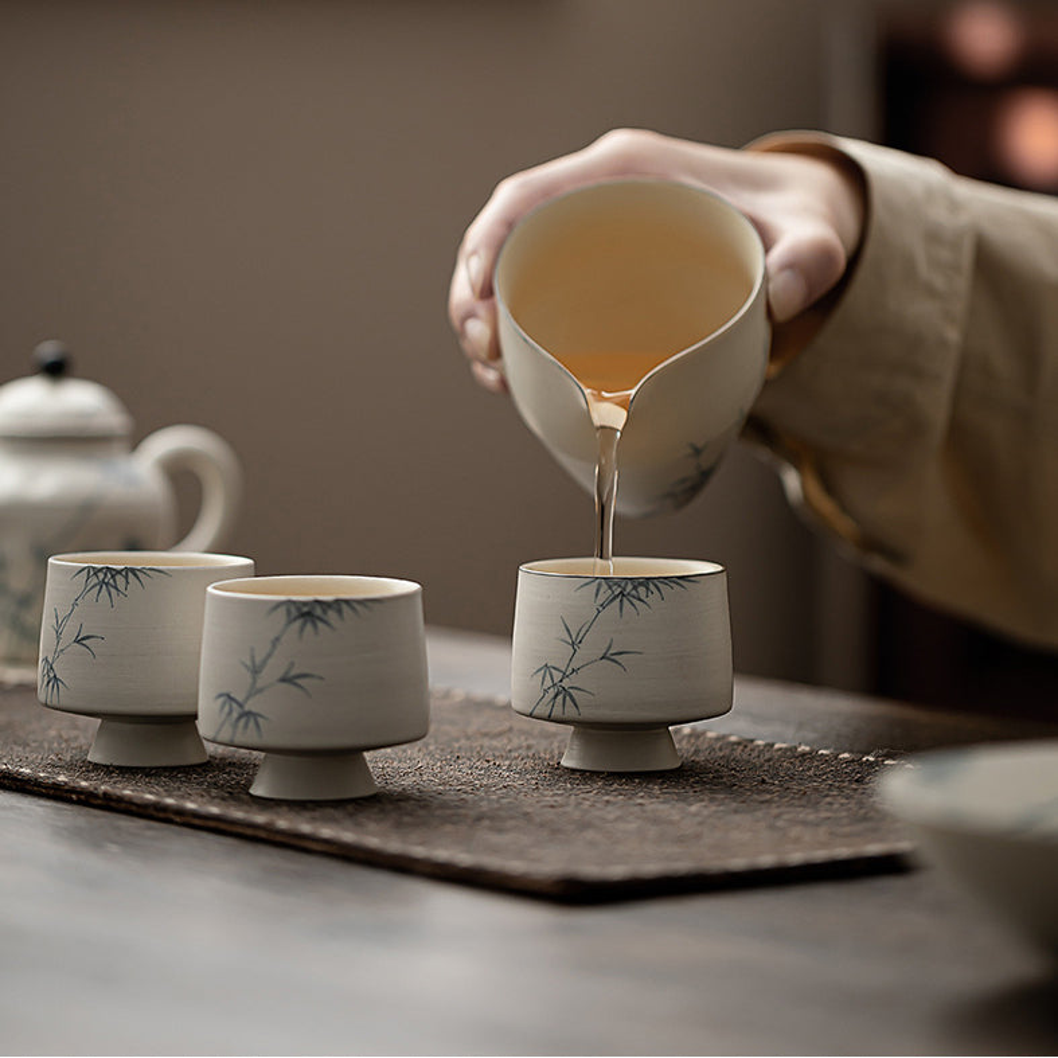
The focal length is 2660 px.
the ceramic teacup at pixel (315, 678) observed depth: 748 mm
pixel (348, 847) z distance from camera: 714 mm
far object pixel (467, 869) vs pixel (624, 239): pixel (624, 239)
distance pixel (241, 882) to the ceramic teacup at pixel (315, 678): 75 mm
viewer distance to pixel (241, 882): 695 mm
